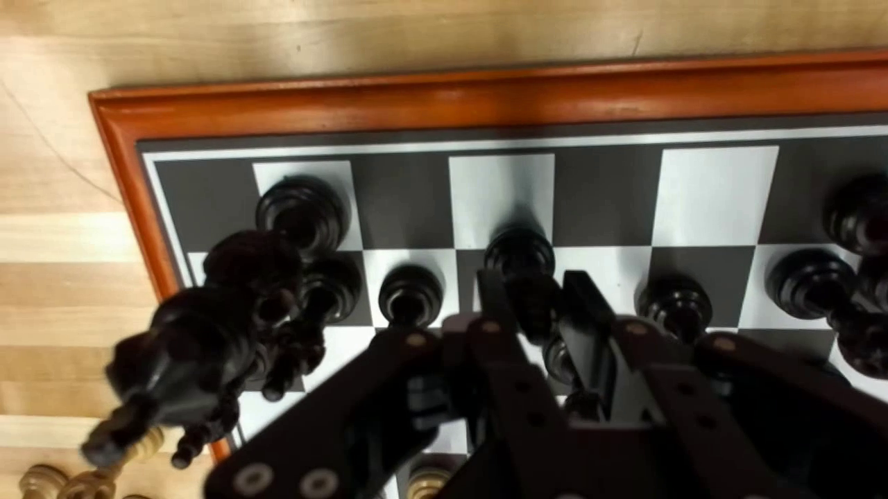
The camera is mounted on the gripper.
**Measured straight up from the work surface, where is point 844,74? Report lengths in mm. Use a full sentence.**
Point 844,74 is 16 millimeters above the work surface.

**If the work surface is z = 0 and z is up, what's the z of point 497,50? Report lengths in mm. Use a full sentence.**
Relative to the work surface, the height of point 497,50 is 0 millimeters.

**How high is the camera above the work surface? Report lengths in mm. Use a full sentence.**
The camera is 209 millimeters above the work surface.

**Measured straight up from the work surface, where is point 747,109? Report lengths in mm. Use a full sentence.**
Point 747,109 is 17 millimeters above the work surface.

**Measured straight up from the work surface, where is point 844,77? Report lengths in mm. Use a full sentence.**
Measured up from the work surface, point 844,77 is at 16 millimeters.

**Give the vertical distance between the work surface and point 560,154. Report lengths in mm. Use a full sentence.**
Relative to the work surface, the height of point 560,154 is 20 millimeters.

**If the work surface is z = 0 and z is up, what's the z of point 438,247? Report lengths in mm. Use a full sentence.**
Relative to the work surface, the height of point 438,247 is 19 millimeters.

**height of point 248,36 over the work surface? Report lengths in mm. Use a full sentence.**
Point 248,36 is 0 millimeters above the work surface.

